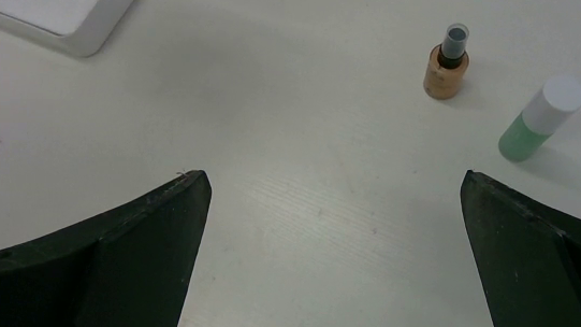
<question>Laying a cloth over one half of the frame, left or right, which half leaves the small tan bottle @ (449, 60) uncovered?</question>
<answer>left</answer>
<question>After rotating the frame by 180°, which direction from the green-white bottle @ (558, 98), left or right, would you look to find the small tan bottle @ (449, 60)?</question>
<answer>right</answer>
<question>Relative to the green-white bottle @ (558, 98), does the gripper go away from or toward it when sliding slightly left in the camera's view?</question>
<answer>away from</answer>
